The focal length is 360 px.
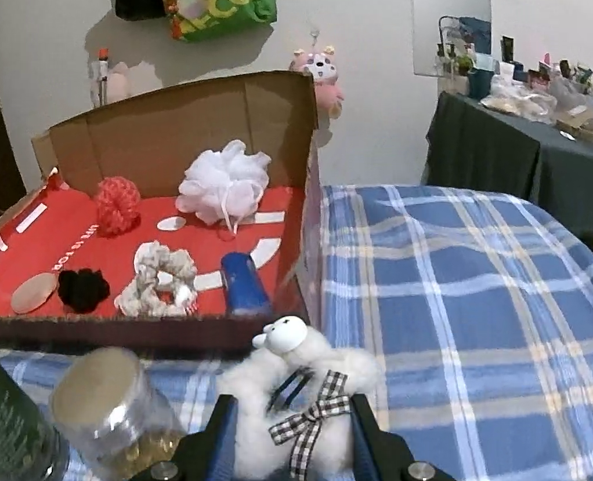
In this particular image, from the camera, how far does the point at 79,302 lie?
0.784 feet

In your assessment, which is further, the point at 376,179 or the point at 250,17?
the point at 376,179

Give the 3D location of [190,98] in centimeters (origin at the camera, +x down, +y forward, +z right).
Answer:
(-16.8, 37.4, -11.8)

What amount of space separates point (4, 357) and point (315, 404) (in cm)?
27.0

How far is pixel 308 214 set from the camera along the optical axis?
8.27 inches

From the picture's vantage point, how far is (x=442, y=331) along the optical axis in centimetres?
21.1

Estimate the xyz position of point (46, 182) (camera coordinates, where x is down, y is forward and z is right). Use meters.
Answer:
(-0.096, 0.389, -0.329)

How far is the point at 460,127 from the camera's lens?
38.05 inches

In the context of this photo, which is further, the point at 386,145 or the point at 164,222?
the point at 386,145

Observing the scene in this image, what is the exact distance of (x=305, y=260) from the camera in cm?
17.2

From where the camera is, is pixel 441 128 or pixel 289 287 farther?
pixel 441 128

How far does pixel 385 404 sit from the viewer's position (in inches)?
6.71

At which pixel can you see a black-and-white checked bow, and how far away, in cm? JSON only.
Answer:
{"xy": [329, 407], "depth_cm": 10.2}

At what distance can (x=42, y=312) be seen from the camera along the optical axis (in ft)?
0.833

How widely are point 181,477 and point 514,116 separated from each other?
1030 mm

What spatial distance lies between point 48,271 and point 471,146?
3.277ft

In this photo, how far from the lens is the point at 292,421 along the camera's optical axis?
4.04 inches

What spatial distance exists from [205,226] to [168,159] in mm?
122
